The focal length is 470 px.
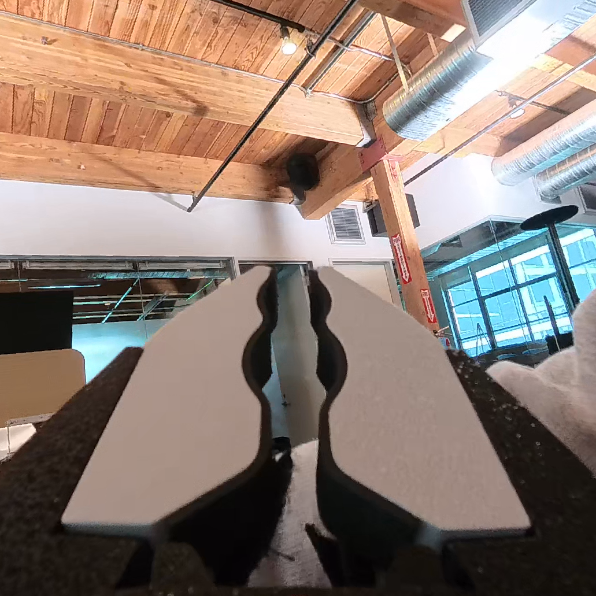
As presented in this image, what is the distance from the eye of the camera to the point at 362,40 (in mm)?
3561

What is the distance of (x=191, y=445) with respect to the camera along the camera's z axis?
0.241 feet

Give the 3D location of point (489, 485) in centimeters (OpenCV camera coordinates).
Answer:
(2.8, 2.8, 6.9)

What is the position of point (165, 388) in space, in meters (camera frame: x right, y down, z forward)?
(-0.024, 0.017, 0.084)

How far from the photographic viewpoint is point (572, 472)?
0.07 metres

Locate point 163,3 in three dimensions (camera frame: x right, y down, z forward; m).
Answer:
(-0.842, -1.827, 2.917)

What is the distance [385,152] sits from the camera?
4.19 metres

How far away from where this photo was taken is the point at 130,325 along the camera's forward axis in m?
4.06

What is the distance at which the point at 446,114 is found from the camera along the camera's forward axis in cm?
322.6

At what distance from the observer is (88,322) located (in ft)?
13.55

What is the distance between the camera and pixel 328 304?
10.9cm

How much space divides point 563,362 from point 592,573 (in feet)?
0.39

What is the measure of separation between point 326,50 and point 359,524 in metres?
4.04

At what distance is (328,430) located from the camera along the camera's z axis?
0.08 meters
